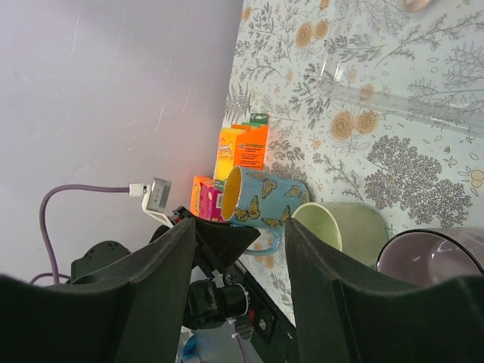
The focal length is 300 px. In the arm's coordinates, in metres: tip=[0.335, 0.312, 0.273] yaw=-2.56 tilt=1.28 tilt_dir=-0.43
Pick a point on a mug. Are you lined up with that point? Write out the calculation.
Mug: pixel (259, 200)
Going straight down, the gripper lands at: (479, 216)
Gap right in the image ≈ -0.218 m
Gap up in the image ≈ 0.019 m
Image right, in the arm's axes = (cos(yaw), sin(yaw)) = (cos(-2.56), sin(-2.56)) = (-0.836, -0.549)
Image up, in the arm's axes = (-sin(yaw), cos(yaw)) = (0.549, -0.836)
Move = gap right × image right + gap up × image up = -0.218 × (-0.836, -0.549) + 0.019 × (0.549, -0.836) = (0.193, 0.104) m
Goal = tip + move = (0.335, 0.312) + (0.193, 0.104) = (0.528, 0.416) m
Length of the move = √(0.193² + 0.104²) = 0.219 m
Lined up (within 0.02 m)? 0.219 ≥ 0.02, so no
